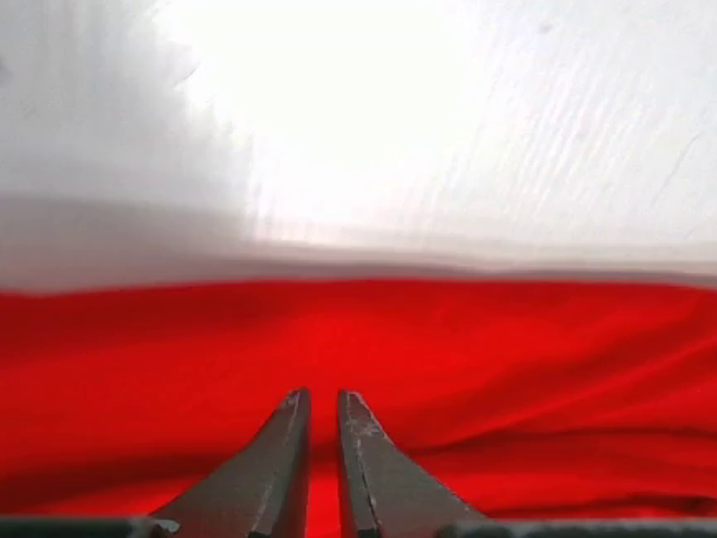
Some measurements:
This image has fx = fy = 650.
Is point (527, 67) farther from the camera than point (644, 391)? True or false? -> false
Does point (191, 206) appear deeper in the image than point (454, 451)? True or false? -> false
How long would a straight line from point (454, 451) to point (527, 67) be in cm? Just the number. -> 12.6
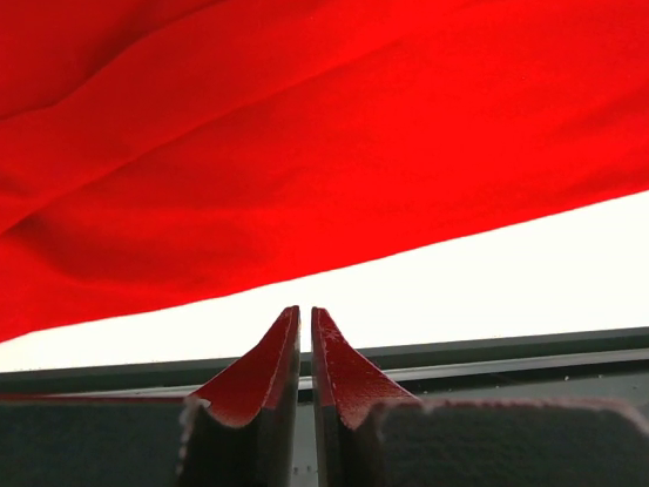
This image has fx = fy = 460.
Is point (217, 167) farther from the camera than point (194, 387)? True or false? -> false
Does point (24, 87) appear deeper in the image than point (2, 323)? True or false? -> false
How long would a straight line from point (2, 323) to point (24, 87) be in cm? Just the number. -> 10.2
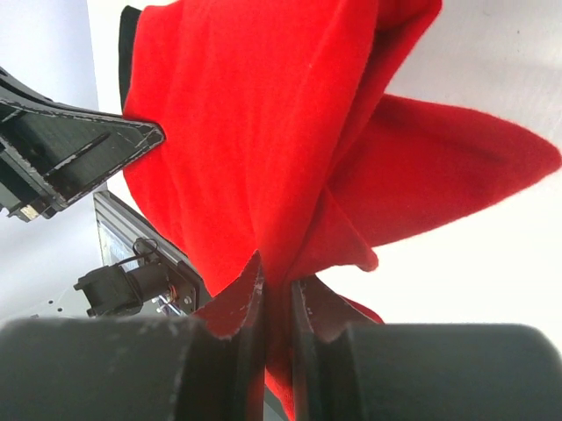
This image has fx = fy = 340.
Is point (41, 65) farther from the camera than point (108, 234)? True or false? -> false
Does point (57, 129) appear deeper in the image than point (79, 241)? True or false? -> false
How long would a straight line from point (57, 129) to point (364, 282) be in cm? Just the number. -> 29.3
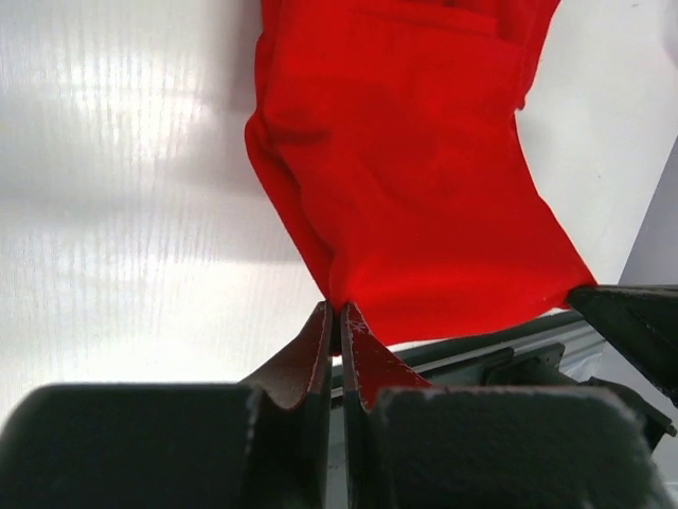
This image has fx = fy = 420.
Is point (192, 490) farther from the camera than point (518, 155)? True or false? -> false
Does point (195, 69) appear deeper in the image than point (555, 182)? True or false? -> false
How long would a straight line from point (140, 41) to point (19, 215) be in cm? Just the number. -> 8.8
